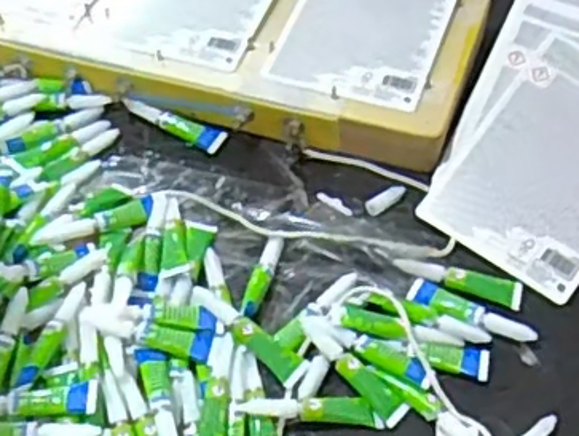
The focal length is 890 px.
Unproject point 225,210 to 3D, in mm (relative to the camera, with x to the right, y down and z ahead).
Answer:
(-43, -5, 610)

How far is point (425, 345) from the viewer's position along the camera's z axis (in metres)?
0.534

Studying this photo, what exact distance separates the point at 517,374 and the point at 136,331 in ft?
0.750

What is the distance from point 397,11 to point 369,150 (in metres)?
0.120

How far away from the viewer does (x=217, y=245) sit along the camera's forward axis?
0.593 meters

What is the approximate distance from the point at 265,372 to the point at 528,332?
16.2 cm

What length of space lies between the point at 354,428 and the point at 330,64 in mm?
269

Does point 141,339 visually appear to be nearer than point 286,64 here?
Yes

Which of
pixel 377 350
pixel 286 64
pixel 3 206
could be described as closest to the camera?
pixel 377 350

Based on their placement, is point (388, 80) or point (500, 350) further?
point (388, 80)

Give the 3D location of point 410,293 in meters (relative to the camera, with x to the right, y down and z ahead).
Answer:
(0.077, 0.048, 0.567)

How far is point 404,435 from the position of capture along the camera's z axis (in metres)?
0.509

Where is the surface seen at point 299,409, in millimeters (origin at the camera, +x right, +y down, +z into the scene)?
(5, 110, 509)

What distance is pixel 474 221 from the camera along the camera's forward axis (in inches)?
23.50

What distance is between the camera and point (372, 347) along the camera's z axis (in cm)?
52.5

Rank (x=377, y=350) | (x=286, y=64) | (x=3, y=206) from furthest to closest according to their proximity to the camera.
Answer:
(x=286, y=64), (x=3, y=206), (x=377, y=350)

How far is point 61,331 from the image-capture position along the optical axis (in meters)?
0.527

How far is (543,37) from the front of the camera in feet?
2.094

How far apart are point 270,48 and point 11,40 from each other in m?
0.196

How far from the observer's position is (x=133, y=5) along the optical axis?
0.697 metres

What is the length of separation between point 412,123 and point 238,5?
0.568ft

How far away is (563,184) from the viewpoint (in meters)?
0.594
